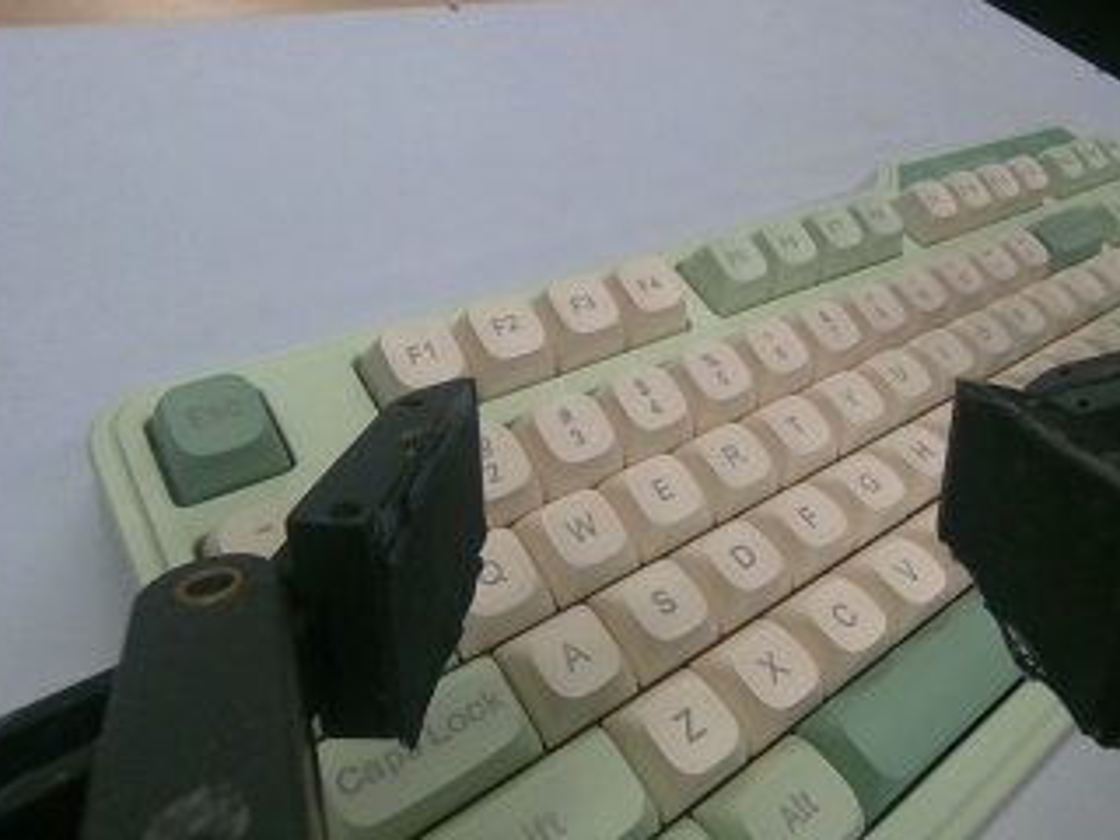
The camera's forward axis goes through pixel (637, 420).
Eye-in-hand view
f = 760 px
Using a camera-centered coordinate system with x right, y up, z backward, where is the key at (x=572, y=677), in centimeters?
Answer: (-1.0, -4.0, -11.9)
